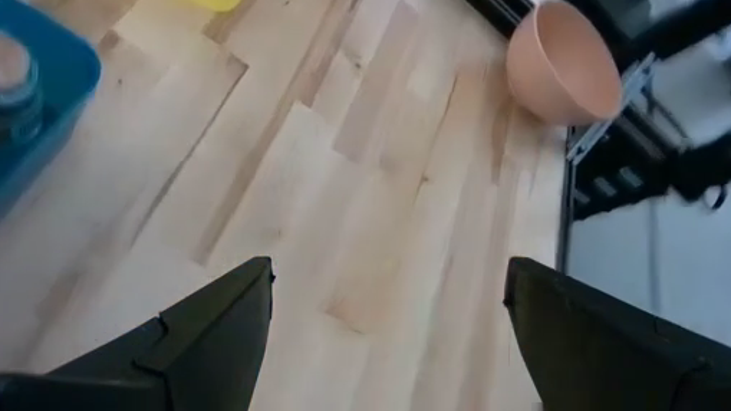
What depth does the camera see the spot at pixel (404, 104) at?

0.441 m.

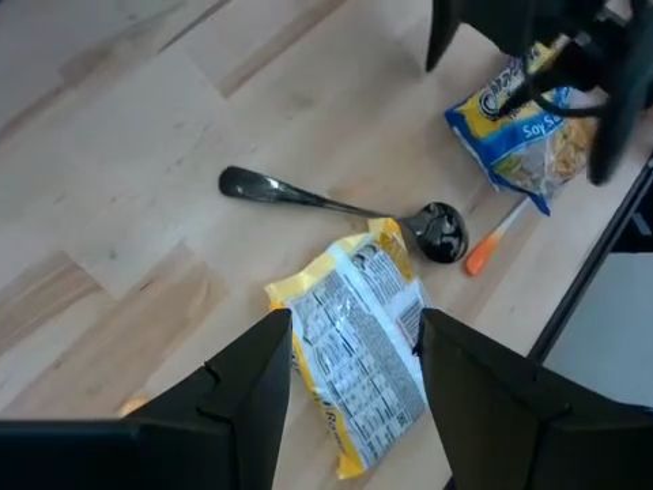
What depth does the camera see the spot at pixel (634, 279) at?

1.848 m.

